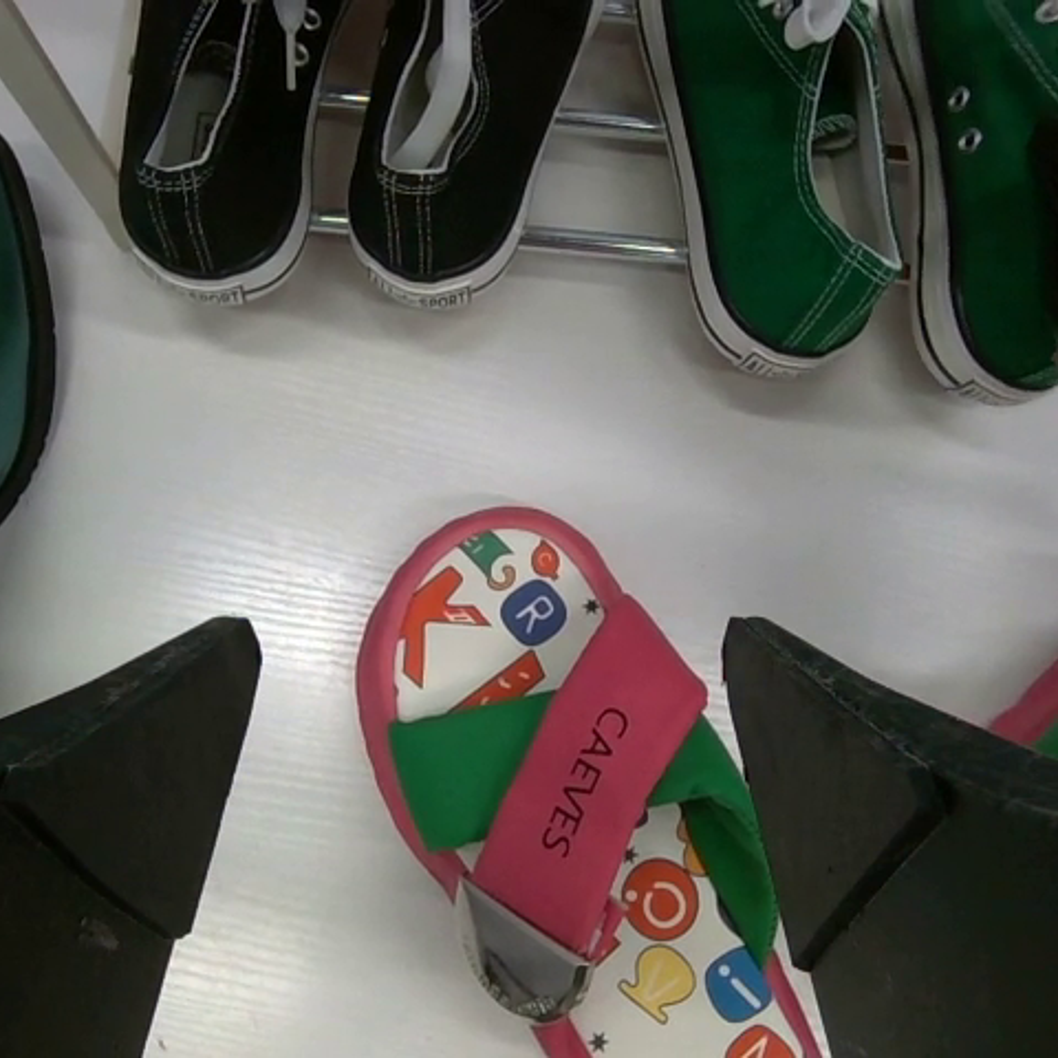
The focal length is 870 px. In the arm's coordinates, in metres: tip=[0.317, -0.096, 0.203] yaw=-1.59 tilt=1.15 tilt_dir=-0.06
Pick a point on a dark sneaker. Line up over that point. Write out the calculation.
Dark sneaker: at (219, 133)
Going straight down, the gripper lands at: (463, 704)
Offset right in the image ≈ -0.083 m
Offset up in the image ≈ 0.178 m
Image right, in the arm's axes = (cos(yaw), sin(yaw)) = (cos(-1.59), sin(-1.59)) = (-0.019, -1.000)
Image up, in the arm's axes = (-sin(yaw), cos(yaw)) = (1.000, -0.019)
Move = offset right × image right + offset up × image up = -0.083 × (-0.019, -1.000) + 0.178 × (1.000, -0.019) = (0.180, 0.080) m
Target = tip + move = (0.317, -0.096) + (0.180, 0.080) = (0.497, -0.016) m
Distance to move = √(0.180² + 0.080²) = 0.197 m
Already lined up (within 0.02 m)? 0.197 ≥ 0.02, so no
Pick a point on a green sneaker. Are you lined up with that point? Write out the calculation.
Green sneaker: at (763, 82)
Going straight down, the gripper lands at: (463, 704)
Offset right in the image ≈ 0.106 m
Offset up in the image ≈ 0.219 m
Image right, in the arm's axes = (cos(yaw), sin(yaw)) = (cos(-1.59), sin(-1.59)) = (-0.019, -1.000)
Image up, in the arm's axes = (-sin(yaw), cos(yaw)) = (1.000, -0.019)
Move = offset right × image right + offset up × image up = 0.106 × (-0.019, -1.000) + 0.219 × (1.000, -0.019) = (0.217, -0.110) m
Target = tip + move = (0.317, -0.096) + (0.217, -0.110) = (0.534, -0.206) m
Distance to move = √(0.217² + (-0.110)²) = 0.243 m
Lined up (within 0.02 m)? 0.243 ≥ 0.02, so no
